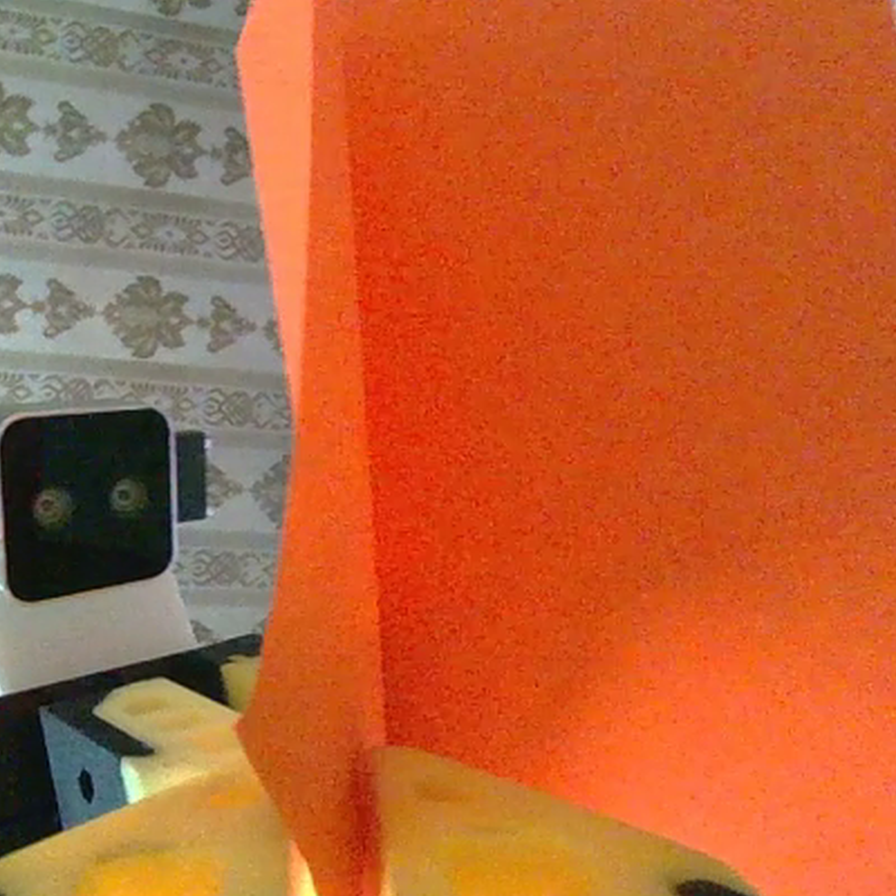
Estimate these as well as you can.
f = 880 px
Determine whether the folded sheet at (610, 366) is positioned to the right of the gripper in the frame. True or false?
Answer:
True.
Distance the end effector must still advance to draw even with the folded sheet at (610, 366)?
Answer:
Approximately 5.1 centimetres.
